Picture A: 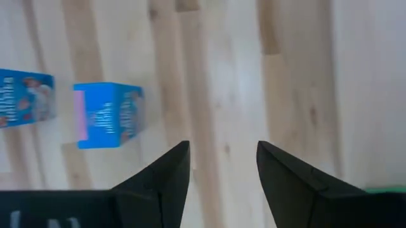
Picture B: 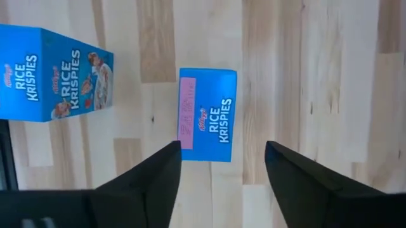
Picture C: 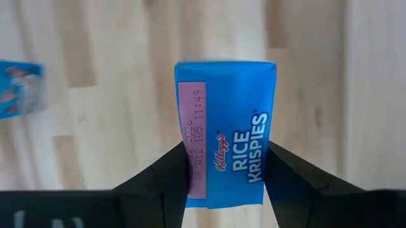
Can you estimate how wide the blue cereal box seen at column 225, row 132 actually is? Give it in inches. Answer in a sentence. Edge to edge, the blue cereal box seen at column 225, row 132 spans 1.5 inches.
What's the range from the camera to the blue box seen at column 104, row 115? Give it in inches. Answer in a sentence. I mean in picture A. The camera sees the blue box seen at column 104, row 115 at a depth of 8.7 inches.
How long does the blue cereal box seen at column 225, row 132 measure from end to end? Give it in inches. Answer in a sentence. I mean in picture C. The estimate for the length of the blue cereal box seen at column 225, row 132 is 2.7 inches.
